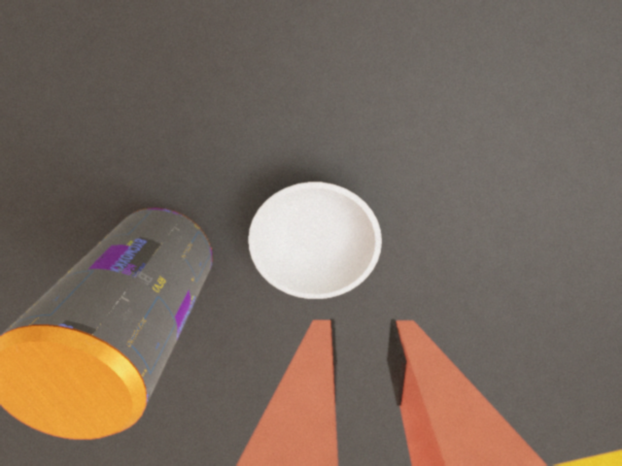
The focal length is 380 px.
Operator: Q: distance between the spot at x=544, y=252 and the bowl at x=315, y=240? Use mm. Digits only.
Robot: 158
Operator: Kindly provide the distance between the spot at x=550, y=344 and the can at x=105, y=328. Use mm. Digits only.
Robot: 311
Operator: Check which of the can at x=105, y=328 and the bowl at x=315, y=240 is farther from the camera.
Robot: bowl
Operator: Please report the distance between the lens and the spot at x=550, y=344. Use mm. Digits only.
Robot: 300
Operator: Estimate the camera's range to the spot at x=124, y=32. Use mm. Digits only.
Robot: 205
Operator: Depth estimate for the spot at x=621, y=370, please. Use mm. Digits only.
Robot: 311
Operator: How far off is the spot at x=263, y=7 from whoever took this picture? Use mm. Digits only.
Robot: 199
